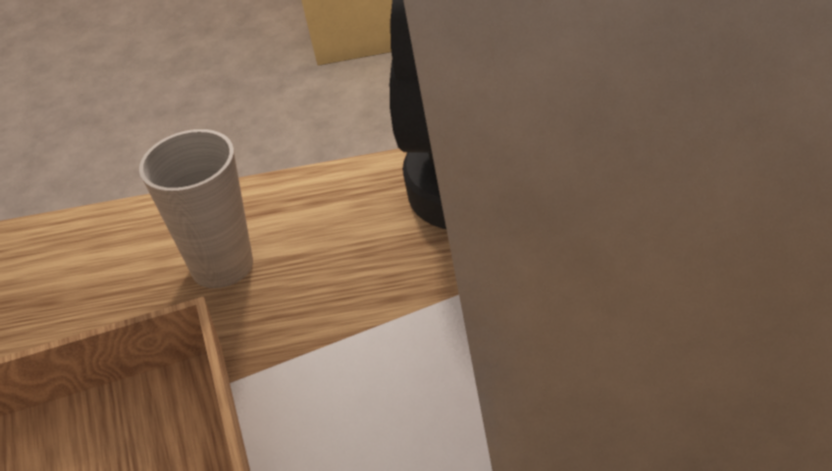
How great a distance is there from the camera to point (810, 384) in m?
0.790

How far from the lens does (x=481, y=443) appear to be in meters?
0.979

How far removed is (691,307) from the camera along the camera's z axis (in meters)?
0.751

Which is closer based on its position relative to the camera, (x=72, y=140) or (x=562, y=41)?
(x=562, y=41)

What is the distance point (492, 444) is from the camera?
82.7 centimetres

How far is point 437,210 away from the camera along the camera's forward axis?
1138 mm

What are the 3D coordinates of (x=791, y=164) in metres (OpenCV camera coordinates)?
(0.182, -0.035, 0.685)

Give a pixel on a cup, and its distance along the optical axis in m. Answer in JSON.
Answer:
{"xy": [202, 206], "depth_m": 1.077}

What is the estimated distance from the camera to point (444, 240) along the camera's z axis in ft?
3.754

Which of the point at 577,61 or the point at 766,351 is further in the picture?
the point at 766,351

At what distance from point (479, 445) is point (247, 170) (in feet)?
6.153

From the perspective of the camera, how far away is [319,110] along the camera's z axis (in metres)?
2.907

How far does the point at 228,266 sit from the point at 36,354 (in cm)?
16.9

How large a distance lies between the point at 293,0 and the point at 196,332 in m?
2.261

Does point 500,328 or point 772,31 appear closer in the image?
point 772,31

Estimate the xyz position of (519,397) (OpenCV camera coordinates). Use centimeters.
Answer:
(5.9, 9.2, 79.9)

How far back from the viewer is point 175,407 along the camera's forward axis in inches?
41.27

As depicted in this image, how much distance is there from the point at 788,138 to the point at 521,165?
5.04 inches
